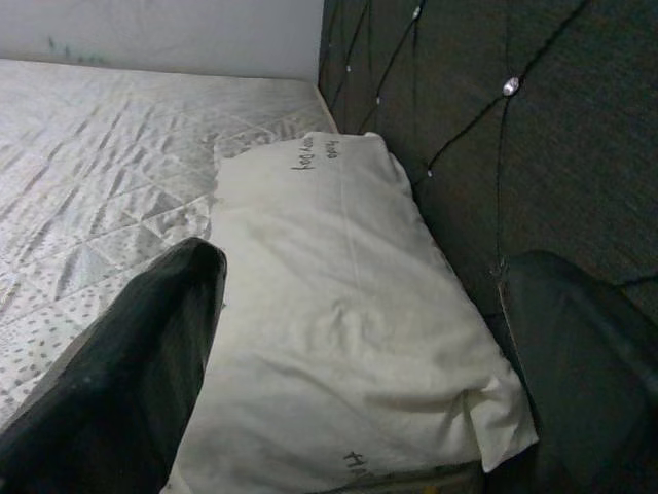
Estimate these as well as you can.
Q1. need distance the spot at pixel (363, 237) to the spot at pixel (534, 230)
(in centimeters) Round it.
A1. 17cm

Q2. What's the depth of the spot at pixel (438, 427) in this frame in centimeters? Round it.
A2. 35cm

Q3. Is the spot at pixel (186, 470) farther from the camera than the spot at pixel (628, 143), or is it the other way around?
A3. The spot at pixel (186, 470)

